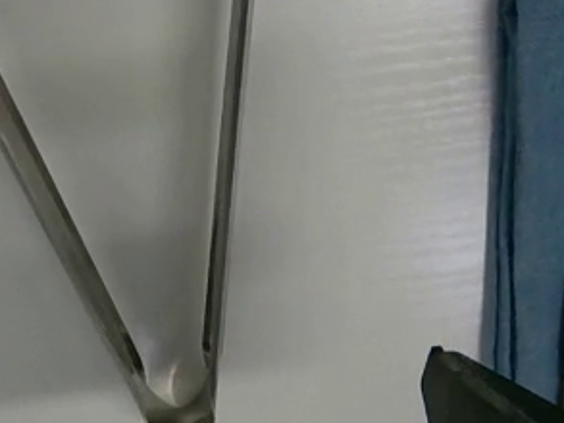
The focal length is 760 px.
which is deeper the spot at 559,310 or the spot at 541,45 -> spot at 559,310
How far is the spot at 256,383 from the spot at 559,310, in centimetres? Roughly is fine. Just the number. -> 10
If I'm looking through this camera, how far away is the spot at 101,345, in centimetres? Roughly is fine. Just the number. -> 23
What is the distance between the camera and the spot at 145,237, in centimetres? Roughly is fine. Just the number. -> 22
